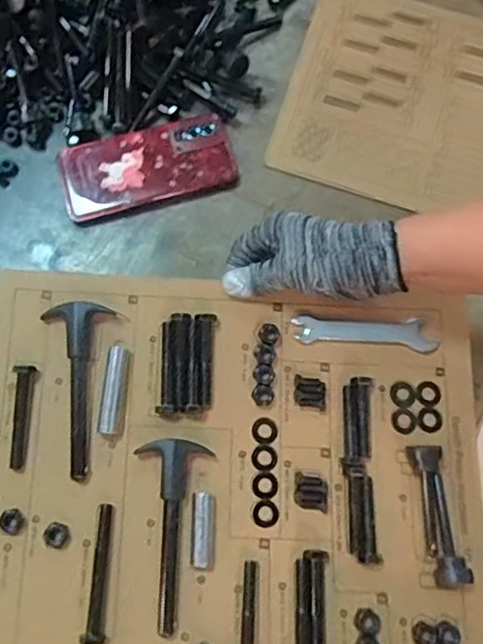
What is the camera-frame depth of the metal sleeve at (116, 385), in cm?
48.5
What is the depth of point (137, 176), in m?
0.610
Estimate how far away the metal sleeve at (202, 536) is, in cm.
46.3
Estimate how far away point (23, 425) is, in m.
0.470
